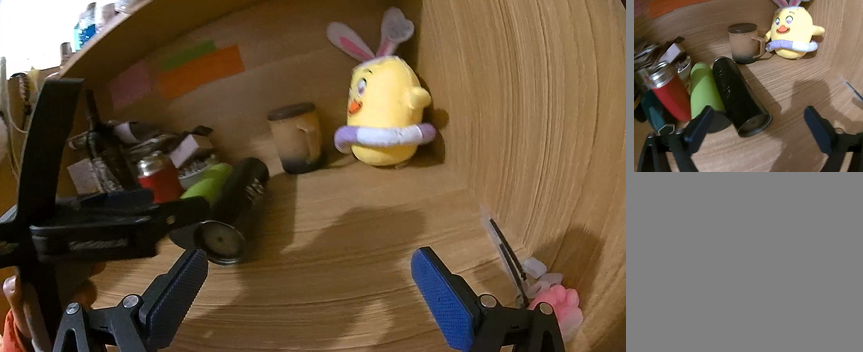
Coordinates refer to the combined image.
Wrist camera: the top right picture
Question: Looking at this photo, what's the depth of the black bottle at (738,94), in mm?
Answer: 188 mm.

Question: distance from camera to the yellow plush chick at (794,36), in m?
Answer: 0.309 m, roughly.

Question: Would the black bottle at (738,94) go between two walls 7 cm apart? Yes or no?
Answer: yes

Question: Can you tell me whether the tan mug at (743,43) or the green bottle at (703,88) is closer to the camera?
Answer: Pretty sure it's the green bottle.

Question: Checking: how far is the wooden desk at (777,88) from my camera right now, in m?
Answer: 0.279 m.

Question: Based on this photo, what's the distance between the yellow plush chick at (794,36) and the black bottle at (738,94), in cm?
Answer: Close to 23.2 cm.

